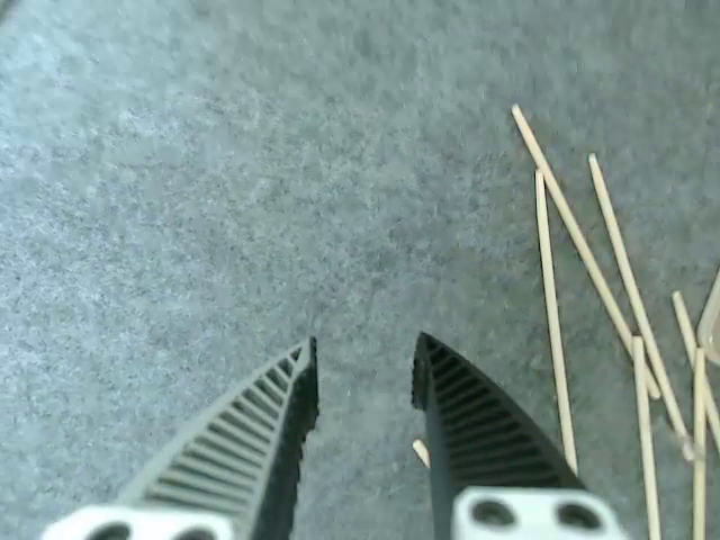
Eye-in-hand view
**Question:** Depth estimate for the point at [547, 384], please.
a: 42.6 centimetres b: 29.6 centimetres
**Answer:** b

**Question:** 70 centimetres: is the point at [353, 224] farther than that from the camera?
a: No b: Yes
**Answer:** a

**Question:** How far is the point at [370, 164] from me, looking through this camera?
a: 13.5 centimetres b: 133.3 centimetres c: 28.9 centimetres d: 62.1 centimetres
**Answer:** c

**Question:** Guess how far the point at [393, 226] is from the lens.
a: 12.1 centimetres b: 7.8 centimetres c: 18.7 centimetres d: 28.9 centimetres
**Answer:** d

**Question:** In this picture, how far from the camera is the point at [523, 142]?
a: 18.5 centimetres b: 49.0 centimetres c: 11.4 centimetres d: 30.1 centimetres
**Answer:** d

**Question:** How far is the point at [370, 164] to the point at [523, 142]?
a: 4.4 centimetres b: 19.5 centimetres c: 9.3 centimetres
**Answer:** c

